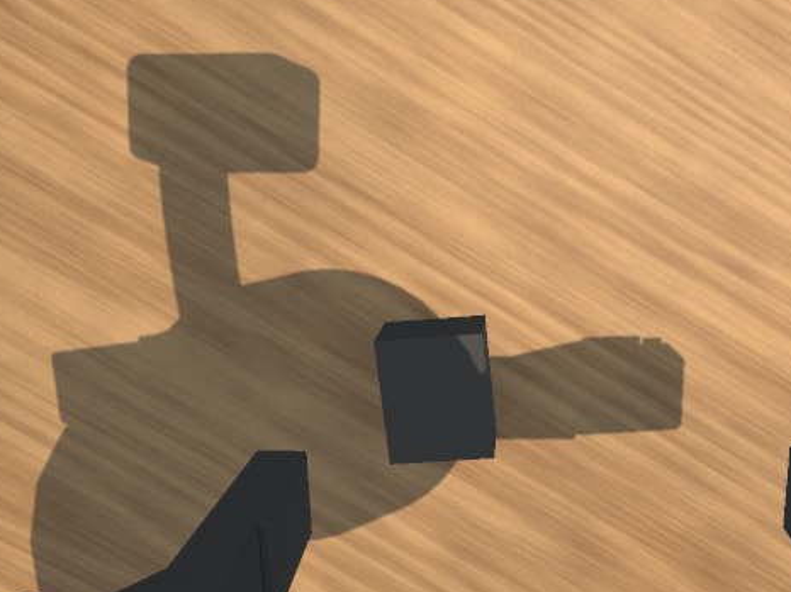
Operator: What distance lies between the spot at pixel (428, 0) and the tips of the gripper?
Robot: ~0.121 metres
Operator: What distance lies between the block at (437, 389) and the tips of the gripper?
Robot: ~0.064 metres
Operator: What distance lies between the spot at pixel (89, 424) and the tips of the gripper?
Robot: ~0.156 metres
